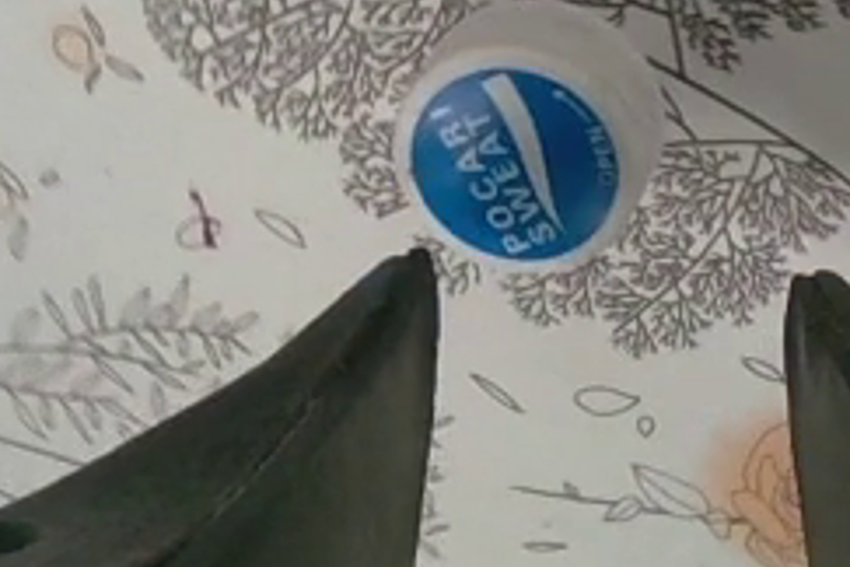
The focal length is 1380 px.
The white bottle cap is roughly three centimetres across.
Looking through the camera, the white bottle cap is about fifteen centimetres away.
